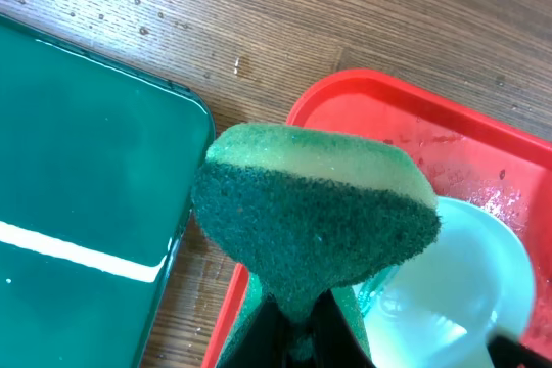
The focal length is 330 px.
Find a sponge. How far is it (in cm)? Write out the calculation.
Position in the image: (315, 199)
Edges: (223, 251), (395, 148)
Apparent size = sqrt((395 - 223)^2 + (251 - 148)^2) = 200 px
Physical size: about 4.6 cm
Distance = focal length * physical size / apparent size = 330 * 4.6 / 200 = 7.6 cm
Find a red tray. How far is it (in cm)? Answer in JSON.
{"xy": [490, 165], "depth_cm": 24.3}
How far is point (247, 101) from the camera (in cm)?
21.5
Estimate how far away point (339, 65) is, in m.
0.216
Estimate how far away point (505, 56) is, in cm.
22.6
